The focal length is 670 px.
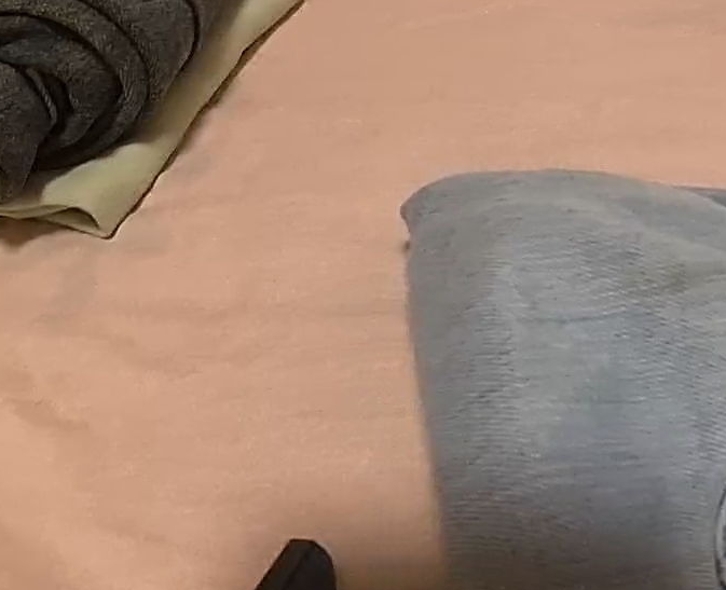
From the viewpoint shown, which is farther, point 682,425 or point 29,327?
point 29,327

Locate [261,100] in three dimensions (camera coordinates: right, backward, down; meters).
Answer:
(-0.043, -0.253, -0.075)

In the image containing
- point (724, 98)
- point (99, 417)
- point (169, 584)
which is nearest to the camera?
point (169, 584)

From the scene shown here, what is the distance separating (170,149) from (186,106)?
0.063ft

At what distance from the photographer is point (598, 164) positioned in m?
0.193

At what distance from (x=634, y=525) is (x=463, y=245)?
0.199 ft

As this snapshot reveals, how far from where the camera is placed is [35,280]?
211mm

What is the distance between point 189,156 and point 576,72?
0.145 metres

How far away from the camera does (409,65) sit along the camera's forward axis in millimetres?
252

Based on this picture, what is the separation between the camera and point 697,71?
0.223m

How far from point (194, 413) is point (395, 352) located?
5.2cm

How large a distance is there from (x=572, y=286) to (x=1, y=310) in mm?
188

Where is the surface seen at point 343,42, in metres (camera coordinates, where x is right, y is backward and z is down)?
(-0.013, -0.275, -0.108)

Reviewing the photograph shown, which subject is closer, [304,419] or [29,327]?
[304,419]

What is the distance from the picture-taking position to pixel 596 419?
98 mm

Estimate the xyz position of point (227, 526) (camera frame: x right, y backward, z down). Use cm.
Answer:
(-3.1, -13.7, 4.8)

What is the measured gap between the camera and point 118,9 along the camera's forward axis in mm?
192

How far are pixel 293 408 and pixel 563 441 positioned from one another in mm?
74

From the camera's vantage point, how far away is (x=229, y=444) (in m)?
0.151

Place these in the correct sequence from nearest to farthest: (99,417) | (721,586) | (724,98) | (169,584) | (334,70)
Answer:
(721,586) → (169,584) → (99,417) → (724,98) → (334,70)

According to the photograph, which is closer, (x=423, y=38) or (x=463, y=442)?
(x=463, y=442)

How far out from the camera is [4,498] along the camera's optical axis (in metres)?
0.155

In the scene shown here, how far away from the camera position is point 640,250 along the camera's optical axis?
11.0cm
